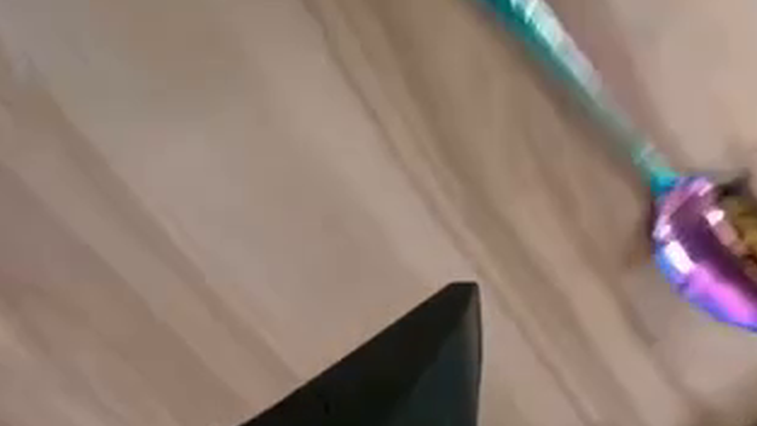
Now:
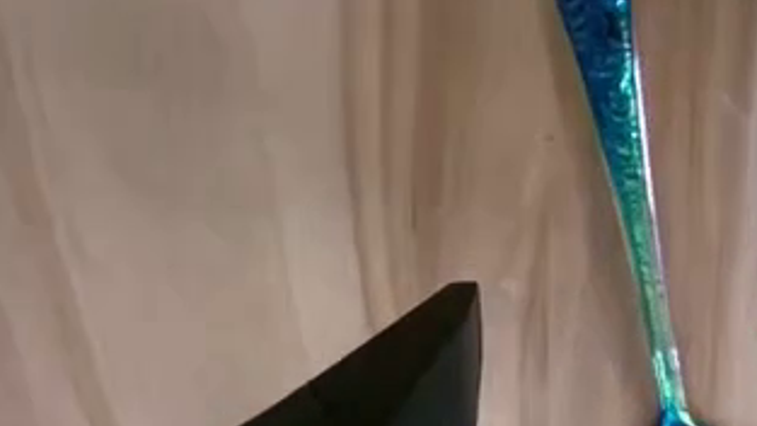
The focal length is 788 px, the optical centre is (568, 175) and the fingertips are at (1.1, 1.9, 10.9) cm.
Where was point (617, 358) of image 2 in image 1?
[613, 169]
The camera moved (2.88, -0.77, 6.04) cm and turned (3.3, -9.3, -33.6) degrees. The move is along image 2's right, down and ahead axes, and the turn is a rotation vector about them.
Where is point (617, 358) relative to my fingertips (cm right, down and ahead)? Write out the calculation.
Same point in image 1: (613, 169)
Lens distortion: small
Corrected for the turn = (613, 169) rotated by (-3.3, 9.3, 33.6) degrees = (719, 276)
Shift in x = 719 − 617 = 102 px
Pixels from centre = 719 − 568 = 151 px
Depth = (focal length × move right − pixels from centre × move ahead) / shift = (788 × 2.88 − 151 × 6.04) / 102 = (2269.44 − 912.04) / 102 = 1357.4 / 102 = 13.3 cm
Right of the camera = (x − centre x) × depth / focal length = (617 − 568) × 13.3 / 788 = 0.8 cm
Down from the camera = (y − centre y) × depth / focal length = (358 − 175) × 13.3 / 788 = 3.1 cm
Offset = (right, down, depth) − fingertips = (0.8, 3.1, 13.3) − (1.1, 1.9, 10.9) = (-0.3, 1.2, 2.4) cm
Would the fingertips close on that exact spot? no
